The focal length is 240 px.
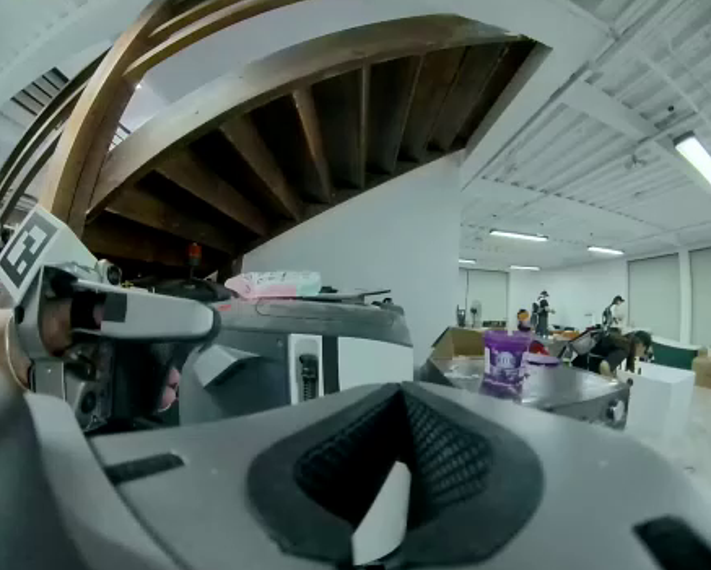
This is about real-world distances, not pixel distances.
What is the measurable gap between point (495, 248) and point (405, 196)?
10.344 feet

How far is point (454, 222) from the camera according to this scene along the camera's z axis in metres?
1.985

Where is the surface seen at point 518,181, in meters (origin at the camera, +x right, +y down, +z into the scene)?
(1.971, -1.261, 2.431)

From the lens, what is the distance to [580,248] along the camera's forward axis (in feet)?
11.310

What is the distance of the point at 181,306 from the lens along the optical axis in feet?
0.532

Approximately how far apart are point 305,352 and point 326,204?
4.970ft

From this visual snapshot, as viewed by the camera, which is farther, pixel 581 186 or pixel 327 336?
pixel 581 186

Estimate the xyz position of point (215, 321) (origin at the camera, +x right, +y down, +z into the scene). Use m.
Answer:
(-0.102, 0.027, 0.172)

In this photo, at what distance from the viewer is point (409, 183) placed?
1923 millimetres

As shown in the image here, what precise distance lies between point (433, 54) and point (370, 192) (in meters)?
1.151

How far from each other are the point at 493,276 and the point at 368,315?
4.829m

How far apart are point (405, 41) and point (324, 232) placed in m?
1.398

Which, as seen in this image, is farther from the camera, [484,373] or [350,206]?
[350,206]

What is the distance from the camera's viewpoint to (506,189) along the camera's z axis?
2597 mm

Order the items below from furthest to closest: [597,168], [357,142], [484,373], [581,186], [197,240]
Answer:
[581,186]
[597,168]
[197,240]
[357,142]
[484,373]

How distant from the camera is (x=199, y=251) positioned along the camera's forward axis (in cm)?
128.1

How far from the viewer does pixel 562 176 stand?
204.8 cm

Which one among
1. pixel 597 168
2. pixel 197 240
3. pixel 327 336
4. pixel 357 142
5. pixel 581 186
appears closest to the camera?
pixel 327 336

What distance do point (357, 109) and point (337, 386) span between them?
1.116 metres

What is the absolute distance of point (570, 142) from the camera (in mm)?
1500

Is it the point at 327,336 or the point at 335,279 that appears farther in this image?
the point at 335,279

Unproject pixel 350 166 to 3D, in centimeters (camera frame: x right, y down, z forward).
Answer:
(-5.0, -78.6, 154.3)

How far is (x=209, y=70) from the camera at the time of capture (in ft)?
2.153
